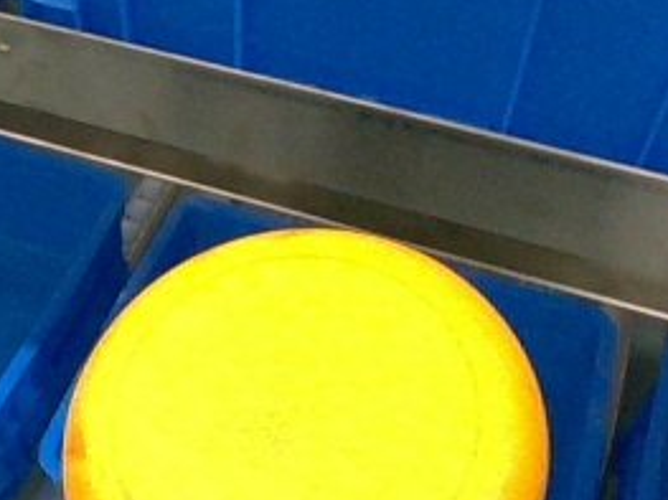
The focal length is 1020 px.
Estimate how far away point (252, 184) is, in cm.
56.6
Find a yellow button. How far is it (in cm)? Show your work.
Location: (308, 440)
Edge pixels: (67, 458), (547, 458)
Apparent size = 547 - 67 = 480 px
Real size: about 3.6 cm
Distance = focal length * real size / apparent size = 1020 * 3.6 / 480 = 7.7 cm
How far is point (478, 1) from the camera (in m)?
0.429
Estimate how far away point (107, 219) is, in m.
0.947
